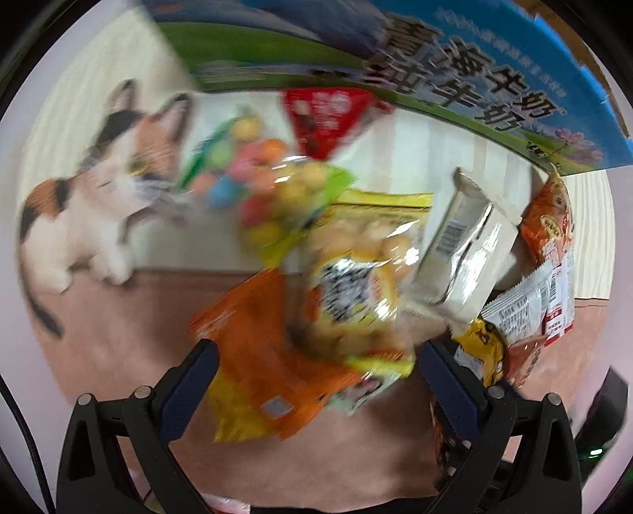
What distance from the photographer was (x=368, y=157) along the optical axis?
146mm

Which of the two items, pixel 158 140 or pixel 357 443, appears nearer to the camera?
pixel 158 140

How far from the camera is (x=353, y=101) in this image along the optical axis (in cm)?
12.3

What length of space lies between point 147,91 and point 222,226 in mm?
128

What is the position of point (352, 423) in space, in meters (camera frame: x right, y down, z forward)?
(0.031, 0.141, 0.181)

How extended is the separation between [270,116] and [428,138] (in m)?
0.109

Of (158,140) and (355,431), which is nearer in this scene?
(158,140)

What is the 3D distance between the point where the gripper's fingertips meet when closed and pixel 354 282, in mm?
39

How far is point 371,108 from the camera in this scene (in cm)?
13.1

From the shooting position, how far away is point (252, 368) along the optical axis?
143 mm

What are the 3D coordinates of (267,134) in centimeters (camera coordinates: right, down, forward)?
(-3.0, -7.9, 13.3)

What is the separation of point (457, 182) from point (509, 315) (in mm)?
119

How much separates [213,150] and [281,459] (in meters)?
0.262

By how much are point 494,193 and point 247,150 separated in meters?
0.181

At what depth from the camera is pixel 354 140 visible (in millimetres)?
142

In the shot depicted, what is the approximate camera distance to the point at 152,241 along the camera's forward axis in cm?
14.1

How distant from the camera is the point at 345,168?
0.145m

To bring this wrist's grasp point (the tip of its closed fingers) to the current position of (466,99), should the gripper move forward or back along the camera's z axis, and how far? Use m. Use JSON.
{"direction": "back", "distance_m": 0.031}

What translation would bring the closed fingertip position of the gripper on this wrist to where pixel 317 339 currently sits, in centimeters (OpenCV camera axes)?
(0.1, 1.6, 2.8)

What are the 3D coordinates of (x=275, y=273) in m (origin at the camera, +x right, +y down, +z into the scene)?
(-0.027, 0.006, 0.159)

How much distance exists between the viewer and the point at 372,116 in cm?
13.6

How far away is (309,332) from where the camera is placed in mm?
160

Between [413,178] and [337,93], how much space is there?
0.076m

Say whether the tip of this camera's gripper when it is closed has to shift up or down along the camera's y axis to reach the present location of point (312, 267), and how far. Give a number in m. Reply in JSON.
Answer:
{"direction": "up", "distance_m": 0.032}
